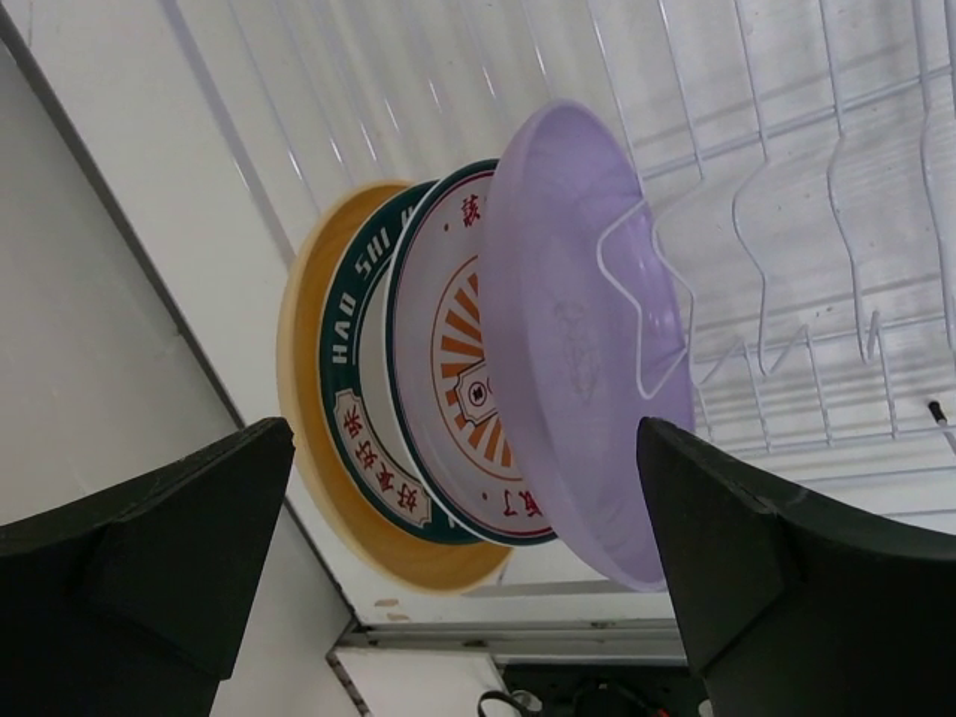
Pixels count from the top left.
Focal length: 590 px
1. Could you tell me how far to the left or right the yellow plate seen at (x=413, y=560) is from the fingers in centimetres? Roughly is fine. Use signs: + is right.
-2
2. Along the approach axis, how far is the yellow plate ahead of the jaws in centimetres? Roughly is fine.
1
